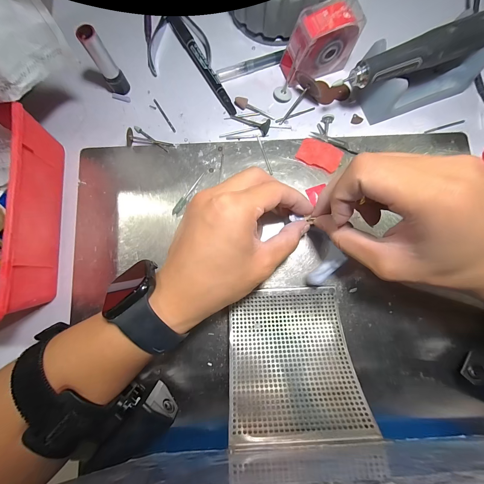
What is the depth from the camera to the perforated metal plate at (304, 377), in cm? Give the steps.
Opposite edges: (302, 288), (302, 444)
True span across the view ~ 12.6 cm
Span in pixels = 444 - 288 = 156 px
Focal length ~ 230 px
Depth = focal length * true span / span in pixels = 230 * 12.6 / 156 = 18.6 cm
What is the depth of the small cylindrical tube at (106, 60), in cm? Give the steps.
Opposite edges: (80, 25), (125, 95)
True span across the view ~ 7.9 cm
Span in pixels = sqrt((125 - 80)**2 + (95 - 25)**2) = 83 px
Depth = focal length * true span / span in pixels = 230 * 7.9 / 83 = 21.9 cm
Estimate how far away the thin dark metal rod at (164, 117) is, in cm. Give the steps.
Opposite edges: (153, 99), (175, 132)
True span across the view ~ 4.2 cm
Span in pixels = sqrt((175 - 153)**2 + (132 - 99)**2) = 40 px
Depth = focal length * true span / span in pixels = 230 * 4.2 / 40 = 24.1 cm
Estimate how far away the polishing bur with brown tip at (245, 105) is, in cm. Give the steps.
Opposite edges: (237, 96), (270, 119)
True span across the view ~ 4.2 cm
Span in pixels = sqrt((270 - 237)**2 + (119 - 96)**2) = 40 px
Depth = focal length * true span / span in pixels = 230 * 4.2 / 40 = 24.1 cm
